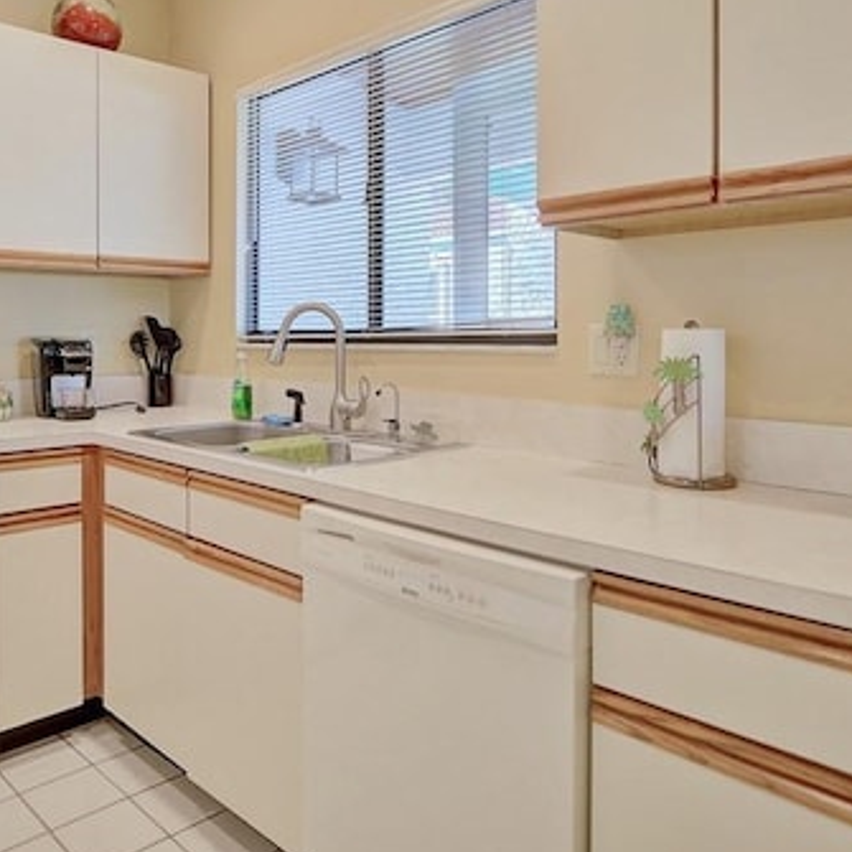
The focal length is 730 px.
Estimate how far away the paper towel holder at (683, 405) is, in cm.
139.0
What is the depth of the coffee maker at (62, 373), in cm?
257.4
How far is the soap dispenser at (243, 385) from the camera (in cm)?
254.9
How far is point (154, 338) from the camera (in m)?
2.910
